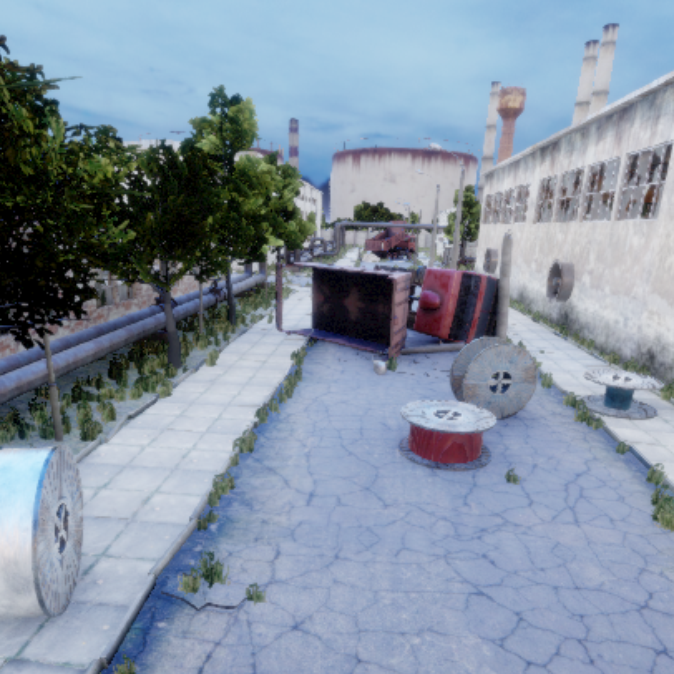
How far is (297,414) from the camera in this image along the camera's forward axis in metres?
14.0

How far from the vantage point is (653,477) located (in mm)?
10613

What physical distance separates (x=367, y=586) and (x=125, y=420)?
822 cm

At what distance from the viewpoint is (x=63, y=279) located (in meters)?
8.91

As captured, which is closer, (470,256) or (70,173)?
(70,173)

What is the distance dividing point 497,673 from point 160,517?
18.8 ft

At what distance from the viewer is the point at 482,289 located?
22.4 meters

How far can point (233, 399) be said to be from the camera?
49.2 feet

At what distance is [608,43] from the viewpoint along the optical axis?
80.6 m

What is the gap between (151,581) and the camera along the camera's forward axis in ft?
22.4

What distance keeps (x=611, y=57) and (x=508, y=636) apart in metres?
93.8

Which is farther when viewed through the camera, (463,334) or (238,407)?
(463,334)

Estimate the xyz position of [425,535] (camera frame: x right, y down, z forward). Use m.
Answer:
(1.46, 3.29, 8.43)

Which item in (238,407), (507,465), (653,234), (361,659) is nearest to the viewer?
(361,659)

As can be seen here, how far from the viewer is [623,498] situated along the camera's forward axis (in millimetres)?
9929

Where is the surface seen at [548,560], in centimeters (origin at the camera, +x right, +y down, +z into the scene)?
(327, 347, 786)

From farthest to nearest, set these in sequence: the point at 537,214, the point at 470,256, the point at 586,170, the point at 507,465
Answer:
the point at 470,256, the point at 537,214, the point at 586,170, the point at 507,465

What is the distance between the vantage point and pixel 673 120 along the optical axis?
1930cm

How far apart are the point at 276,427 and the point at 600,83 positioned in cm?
8804

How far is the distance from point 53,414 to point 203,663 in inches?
304

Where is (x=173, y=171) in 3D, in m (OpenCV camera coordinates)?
(-4.89, -4.82, 16.54)

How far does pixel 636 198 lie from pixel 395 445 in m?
29.0
